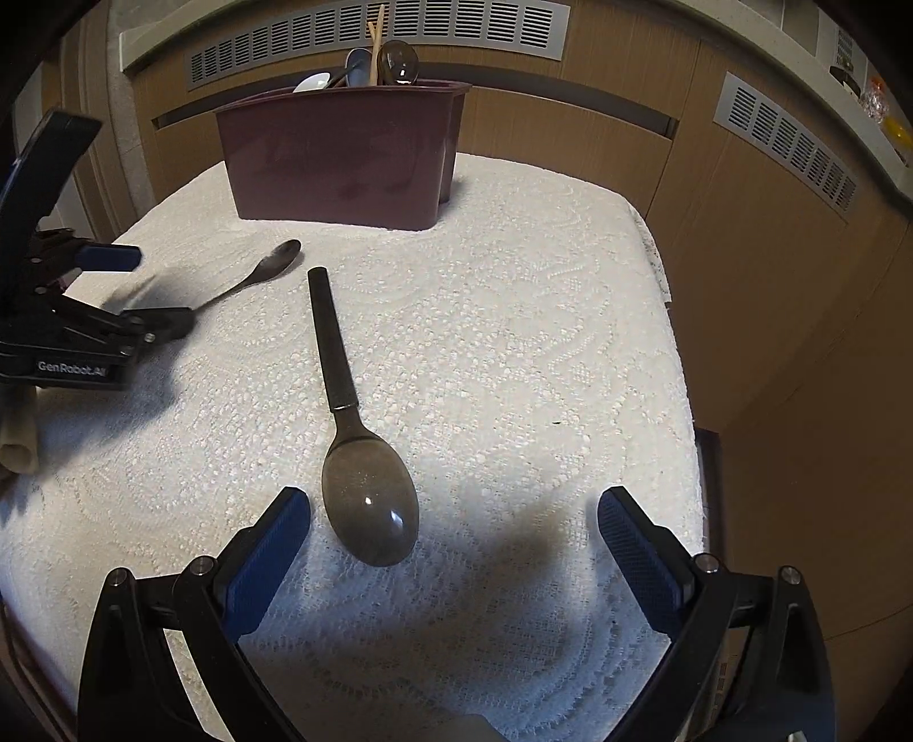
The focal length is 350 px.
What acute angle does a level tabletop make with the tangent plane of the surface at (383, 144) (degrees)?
89
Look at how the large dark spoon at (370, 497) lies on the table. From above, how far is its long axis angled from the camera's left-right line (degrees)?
64
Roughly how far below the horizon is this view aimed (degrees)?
51
